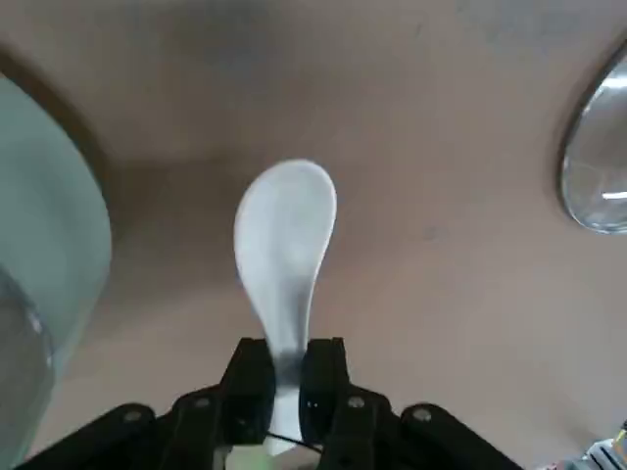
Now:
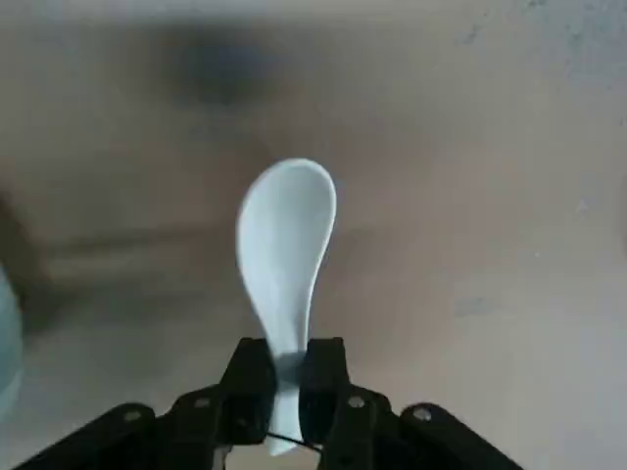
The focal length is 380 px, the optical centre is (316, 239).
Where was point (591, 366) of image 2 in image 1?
[525, 288]
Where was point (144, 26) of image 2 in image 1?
[196, 26]
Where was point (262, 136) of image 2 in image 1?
[272, 100]
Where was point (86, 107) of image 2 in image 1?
[155, 79]
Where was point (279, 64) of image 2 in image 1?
[284, 50]
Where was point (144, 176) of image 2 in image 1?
[191, 128]
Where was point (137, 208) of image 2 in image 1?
[185, 151]
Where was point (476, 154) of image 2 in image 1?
[424, 114]
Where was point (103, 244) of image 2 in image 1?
[160, 177]
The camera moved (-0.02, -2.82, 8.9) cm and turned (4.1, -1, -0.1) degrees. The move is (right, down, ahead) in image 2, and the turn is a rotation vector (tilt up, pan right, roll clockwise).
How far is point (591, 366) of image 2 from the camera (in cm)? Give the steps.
In image 1: (525, 288)
Lens distortion: small
Corrected for the turn = (525, 288) rotated by (-4.1, 1, 0.1) degrees = (536, 317)
Shift in x = 536 − 591 = -55 px
Pixels from centre = 536 − 316 = 220 px
Depth = (focal length × move right − pixels from centre × move ahead) ÷ shift = (380 × (-0.02) − 220 × 8.9) ÷ (-55) = (-7.6 − 1958) ÷ (-55) = -1965.6 ÷ (-55) = 35.7 cm
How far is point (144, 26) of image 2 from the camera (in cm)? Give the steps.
In image 1: (196, 26)
Lens distortion: small
Corrected for the turn = (196, 26) rotated by (-4.1, 1, 0.1) degrees = (208, 61)
Shift in x = 208 − 144 = 64 px
Pixels from centre = 208 − 316 = -108 px
Depth = (focal length × move right − pixels from centre × move ahead) ÷ shift = (380 × (-0.02) − (-108) × 8.9) ÷ 64 = (-7.6 − (-961.2)) ÷ 64 = 953.6 ÷ 64 = 14.9 cm
